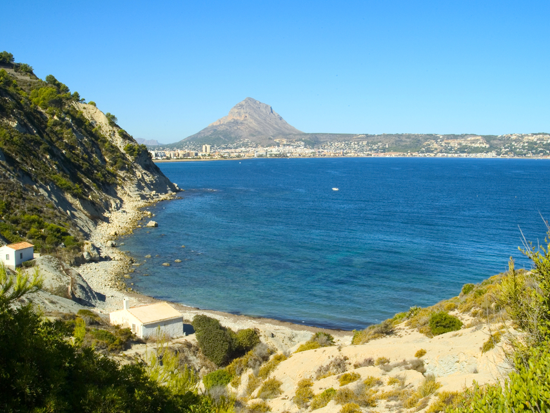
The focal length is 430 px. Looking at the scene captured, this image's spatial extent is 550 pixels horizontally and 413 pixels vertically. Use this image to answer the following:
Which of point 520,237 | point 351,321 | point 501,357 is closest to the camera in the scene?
point 501,357

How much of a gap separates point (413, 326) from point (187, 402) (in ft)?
55.6

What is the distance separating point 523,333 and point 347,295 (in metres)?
23.1

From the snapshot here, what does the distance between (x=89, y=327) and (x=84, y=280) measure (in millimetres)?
11524

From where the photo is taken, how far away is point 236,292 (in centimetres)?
3601

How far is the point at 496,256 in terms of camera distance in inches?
1736

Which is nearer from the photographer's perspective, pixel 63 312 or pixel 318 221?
pixel 63 312

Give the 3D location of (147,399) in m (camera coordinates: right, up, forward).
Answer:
(-2.69, -4.08, 9.21)

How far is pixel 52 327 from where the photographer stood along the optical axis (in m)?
9.28

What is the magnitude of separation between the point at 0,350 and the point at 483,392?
9.06 metres

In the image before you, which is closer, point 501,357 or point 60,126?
point 501,357

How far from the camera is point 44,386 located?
291 inches

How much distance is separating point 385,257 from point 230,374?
28.0 meters

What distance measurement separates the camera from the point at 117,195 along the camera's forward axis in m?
70.8

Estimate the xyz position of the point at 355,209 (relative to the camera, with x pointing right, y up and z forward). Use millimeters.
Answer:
(14205, -523, 75425)

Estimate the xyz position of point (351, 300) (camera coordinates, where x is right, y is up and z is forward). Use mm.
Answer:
(6066, -7399, 33785)

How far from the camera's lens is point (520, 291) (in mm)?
11555

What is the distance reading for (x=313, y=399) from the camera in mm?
15617

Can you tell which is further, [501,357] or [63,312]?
[63,312]

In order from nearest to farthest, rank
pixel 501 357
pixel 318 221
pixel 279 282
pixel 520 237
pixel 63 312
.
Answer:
1. pixel 501 357
2. pixel 63 312
3. pixel 279 282
4. pixel 520 237
5. pixel 318 221

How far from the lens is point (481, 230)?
57.0 m

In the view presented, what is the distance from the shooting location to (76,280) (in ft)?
101

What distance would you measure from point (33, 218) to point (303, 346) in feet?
98.2
